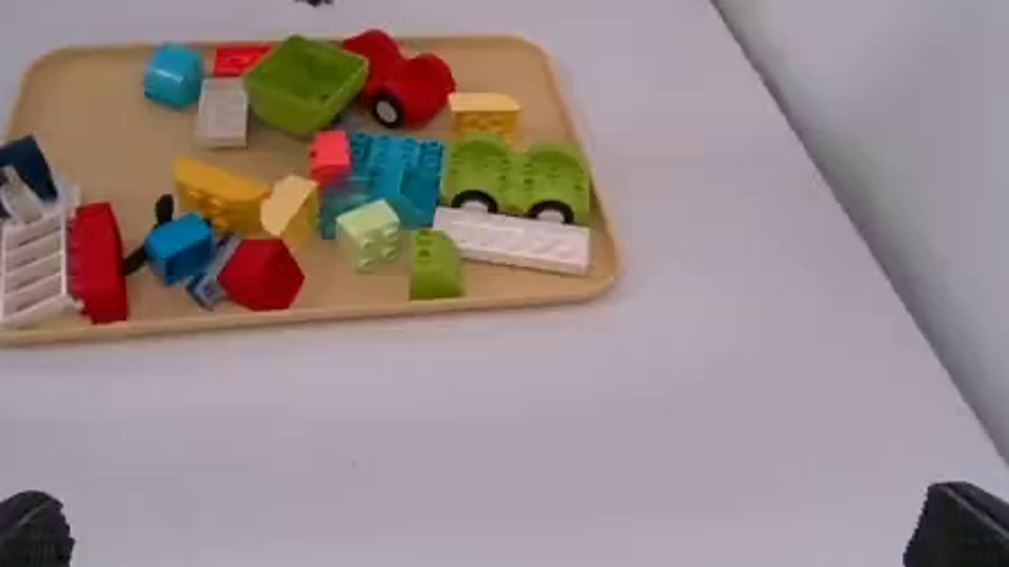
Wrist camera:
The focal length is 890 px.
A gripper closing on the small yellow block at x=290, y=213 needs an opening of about 3 centimetres.
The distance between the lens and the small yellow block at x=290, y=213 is 51 centimetres.
